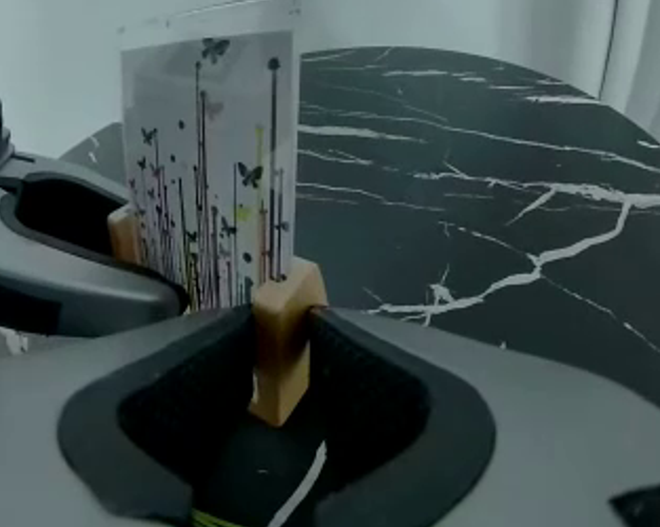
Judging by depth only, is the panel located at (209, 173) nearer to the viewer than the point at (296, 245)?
yes
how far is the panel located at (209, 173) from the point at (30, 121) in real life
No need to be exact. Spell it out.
sixty-two centimetres
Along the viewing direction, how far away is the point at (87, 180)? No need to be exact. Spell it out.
fourteen centimetres
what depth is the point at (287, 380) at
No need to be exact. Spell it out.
thirteen centimetres
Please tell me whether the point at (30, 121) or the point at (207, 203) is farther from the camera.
the point at (30, 121)
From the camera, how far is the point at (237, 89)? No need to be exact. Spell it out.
nine centimetres
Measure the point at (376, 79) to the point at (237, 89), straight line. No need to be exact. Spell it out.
thirty-two centimetres
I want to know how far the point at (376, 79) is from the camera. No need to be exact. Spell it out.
thirty-five centimetres
